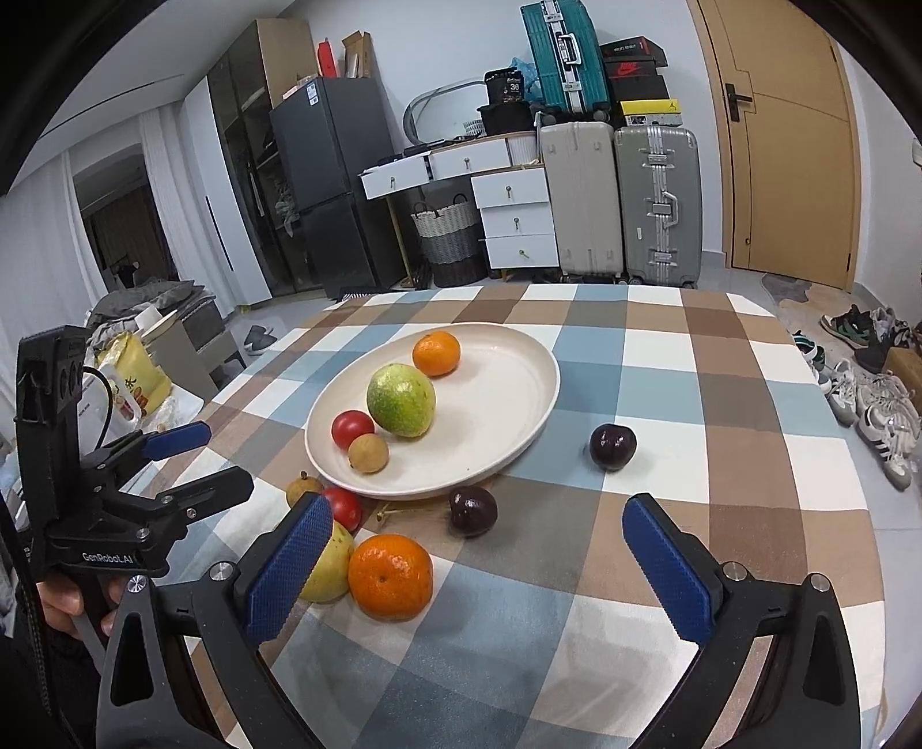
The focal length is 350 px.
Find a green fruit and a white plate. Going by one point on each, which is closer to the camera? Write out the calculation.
Green fruit: at (401, 393), depth ≈ 23.6 cm
White plate: at (494, 404), depth ≈ 26.7 cm
Compare the depths: 23.6 < 26.7
Answer: green fruit
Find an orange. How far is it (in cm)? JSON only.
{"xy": [389, 568], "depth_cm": 14.2}
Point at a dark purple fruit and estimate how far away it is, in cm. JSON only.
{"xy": [612, 446], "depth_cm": 19.1}
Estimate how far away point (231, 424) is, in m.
0.343
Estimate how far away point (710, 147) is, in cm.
116.4
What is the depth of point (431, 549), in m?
0.184
